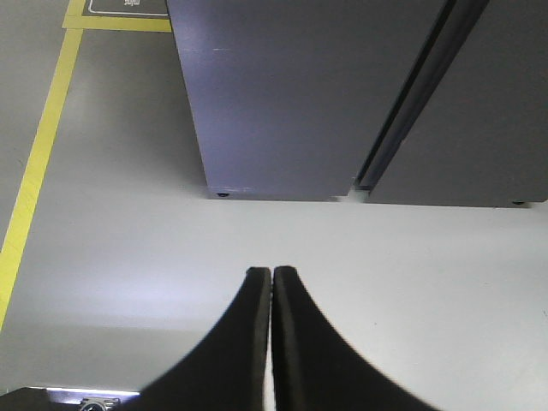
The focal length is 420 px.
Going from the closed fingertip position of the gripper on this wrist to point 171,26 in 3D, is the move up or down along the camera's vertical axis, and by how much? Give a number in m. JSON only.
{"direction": "up", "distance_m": 0.269}

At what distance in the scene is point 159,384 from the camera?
0.063 m

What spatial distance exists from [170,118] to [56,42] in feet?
1.585

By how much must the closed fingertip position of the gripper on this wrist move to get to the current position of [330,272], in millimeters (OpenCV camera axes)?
(134, 168, 932)

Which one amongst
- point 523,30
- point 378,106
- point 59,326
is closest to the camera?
point 523,30

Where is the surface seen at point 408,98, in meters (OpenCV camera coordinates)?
(0.241, -0.173, 0.775)

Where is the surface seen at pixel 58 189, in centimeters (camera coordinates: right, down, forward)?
(-58.5, -1.1, 114.1)

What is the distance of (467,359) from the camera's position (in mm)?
982

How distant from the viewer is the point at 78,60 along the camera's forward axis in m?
1.313

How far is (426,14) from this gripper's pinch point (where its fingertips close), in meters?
0.582

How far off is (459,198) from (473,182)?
82 millimetres

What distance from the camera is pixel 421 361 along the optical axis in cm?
97.9

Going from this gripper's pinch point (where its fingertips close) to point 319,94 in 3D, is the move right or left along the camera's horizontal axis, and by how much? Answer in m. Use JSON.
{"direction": "right", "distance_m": 0.075}

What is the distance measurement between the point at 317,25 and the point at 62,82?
980 mm

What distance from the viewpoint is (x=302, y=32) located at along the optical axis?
2.005ft

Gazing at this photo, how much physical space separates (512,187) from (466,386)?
486mm

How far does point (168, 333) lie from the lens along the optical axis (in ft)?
3.242

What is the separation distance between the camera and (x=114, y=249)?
1071 millimetres

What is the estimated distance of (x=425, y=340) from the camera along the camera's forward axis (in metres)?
0.996

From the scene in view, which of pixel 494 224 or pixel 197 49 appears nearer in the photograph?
pixel 197 49

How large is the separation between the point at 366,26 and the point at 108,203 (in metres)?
0.818

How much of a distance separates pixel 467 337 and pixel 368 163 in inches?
18.50

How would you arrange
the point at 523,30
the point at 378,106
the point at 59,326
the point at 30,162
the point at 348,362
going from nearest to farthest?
the point at 348,362, the point at 523,30, the point at 378,106, the point at 59,326, the point at 30,162

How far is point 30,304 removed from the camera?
3.341 feet

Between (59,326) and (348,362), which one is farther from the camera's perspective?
(59,326)

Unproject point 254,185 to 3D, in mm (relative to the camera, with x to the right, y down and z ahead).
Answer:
(-53, -20, 1040)

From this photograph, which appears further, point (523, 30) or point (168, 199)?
point (168, 199)
